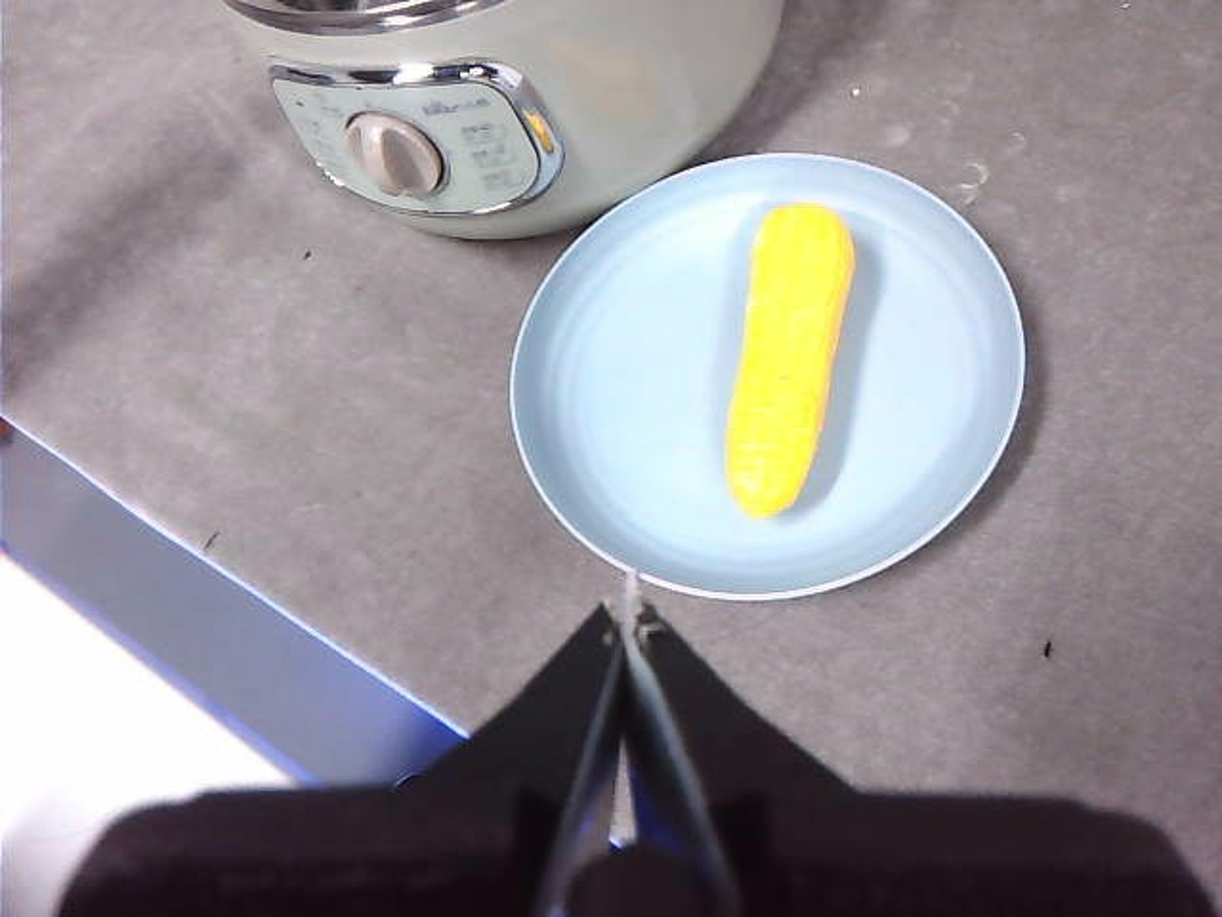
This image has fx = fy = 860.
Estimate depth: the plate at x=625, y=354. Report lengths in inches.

15 in.

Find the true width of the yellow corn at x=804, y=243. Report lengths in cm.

3 cm.

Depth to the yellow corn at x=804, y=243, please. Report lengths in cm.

34 cm.

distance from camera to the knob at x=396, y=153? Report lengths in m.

0.34 m.

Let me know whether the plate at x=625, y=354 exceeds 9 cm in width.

Yes.

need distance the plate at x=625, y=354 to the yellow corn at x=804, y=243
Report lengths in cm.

9 cm.

